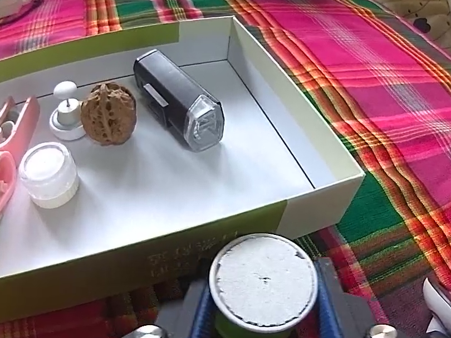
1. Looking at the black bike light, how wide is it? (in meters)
0.026
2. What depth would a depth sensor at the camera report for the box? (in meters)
0.131
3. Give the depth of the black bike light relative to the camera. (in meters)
0.159
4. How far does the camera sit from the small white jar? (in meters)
0.129
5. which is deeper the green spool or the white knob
white knob
